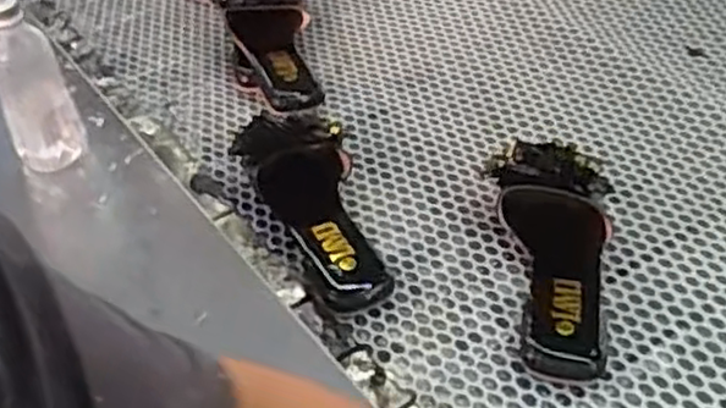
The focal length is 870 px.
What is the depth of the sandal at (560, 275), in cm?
72.9
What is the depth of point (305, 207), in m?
0.75
